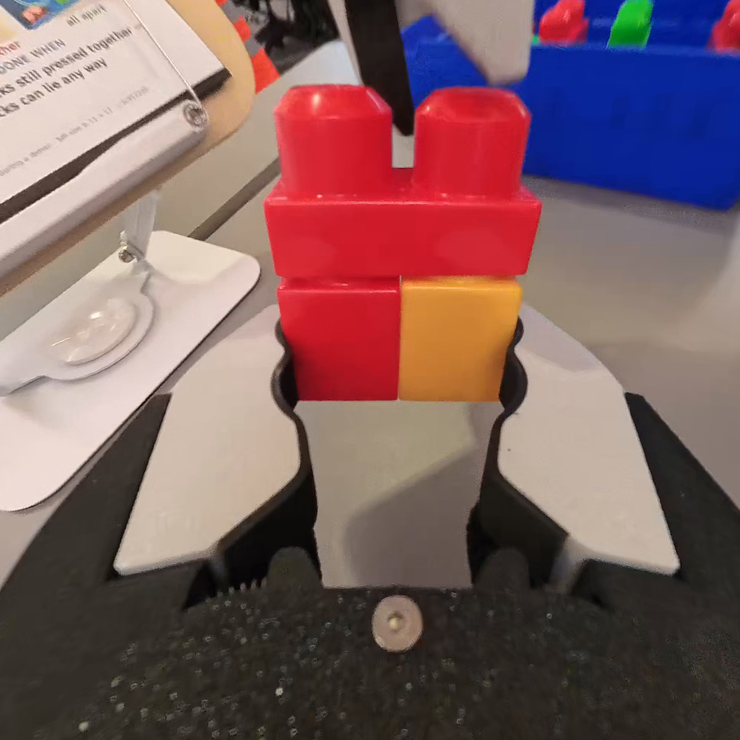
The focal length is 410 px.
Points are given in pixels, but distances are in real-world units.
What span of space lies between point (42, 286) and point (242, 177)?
21.1cm

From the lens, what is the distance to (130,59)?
215 mm

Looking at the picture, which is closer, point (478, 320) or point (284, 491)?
point (284, 491)

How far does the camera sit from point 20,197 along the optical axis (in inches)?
7.56

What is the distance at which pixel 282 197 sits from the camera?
0.091 m

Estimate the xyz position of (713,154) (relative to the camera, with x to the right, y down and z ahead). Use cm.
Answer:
(22.4, -14.1, 23.8)

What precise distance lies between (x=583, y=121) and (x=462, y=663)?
0.339 metres

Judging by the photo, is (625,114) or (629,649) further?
(625,114)

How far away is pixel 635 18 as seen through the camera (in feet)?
0.960

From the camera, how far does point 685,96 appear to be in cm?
22.2

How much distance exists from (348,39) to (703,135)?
9.94 inches

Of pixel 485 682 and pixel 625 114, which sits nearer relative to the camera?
pixel 485 682

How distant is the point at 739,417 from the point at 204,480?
0.246 metres

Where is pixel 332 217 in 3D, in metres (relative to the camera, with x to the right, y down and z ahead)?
(-0.008, -0.035, 0.091)

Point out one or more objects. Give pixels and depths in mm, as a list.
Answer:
- stand (45, 83): 196 mm
- green block (631, 22): 294 mm
- yellow block (455, 339): 110 mm
- red two-stud block (402, 232): 93 mm
- blue bin (658, 110): 236 mm
- small red block (340, 339): 111 mm

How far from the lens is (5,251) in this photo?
7.03 inches

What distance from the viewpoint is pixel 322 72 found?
0.572 metres

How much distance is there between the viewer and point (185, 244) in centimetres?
38.5
